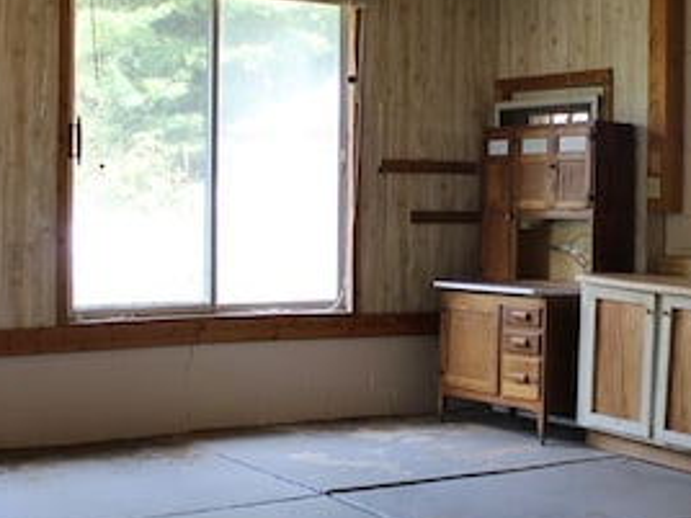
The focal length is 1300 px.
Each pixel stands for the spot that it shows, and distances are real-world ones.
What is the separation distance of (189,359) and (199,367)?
7 cm

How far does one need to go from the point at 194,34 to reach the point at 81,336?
175 centimetres

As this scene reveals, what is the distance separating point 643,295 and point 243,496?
7.17 ft

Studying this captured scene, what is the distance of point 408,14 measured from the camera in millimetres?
7759

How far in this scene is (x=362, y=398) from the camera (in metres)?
7.70

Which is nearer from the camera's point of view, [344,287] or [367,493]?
[367,493]

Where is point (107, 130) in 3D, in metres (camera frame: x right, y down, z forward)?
(-1.26, -0.69, 6.90)

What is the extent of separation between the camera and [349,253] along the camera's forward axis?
7645mm

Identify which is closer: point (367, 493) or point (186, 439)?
point (367, 493)

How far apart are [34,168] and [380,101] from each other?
6.88 ft

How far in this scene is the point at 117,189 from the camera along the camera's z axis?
695 centimetres

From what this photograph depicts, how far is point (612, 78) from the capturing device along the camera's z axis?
7228 millimetres

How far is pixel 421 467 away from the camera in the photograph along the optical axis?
626cm

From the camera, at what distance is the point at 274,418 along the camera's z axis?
24.4 ft

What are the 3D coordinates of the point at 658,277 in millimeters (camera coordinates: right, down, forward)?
(1660, 96, 6815)

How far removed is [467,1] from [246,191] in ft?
6.23

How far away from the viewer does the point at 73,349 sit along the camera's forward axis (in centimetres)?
682

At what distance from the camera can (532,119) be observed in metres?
7.75

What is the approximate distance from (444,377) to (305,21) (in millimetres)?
2217

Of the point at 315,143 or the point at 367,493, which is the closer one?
the point at 367,493

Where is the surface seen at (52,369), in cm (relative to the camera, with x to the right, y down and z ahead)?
(-151, 57, 679)
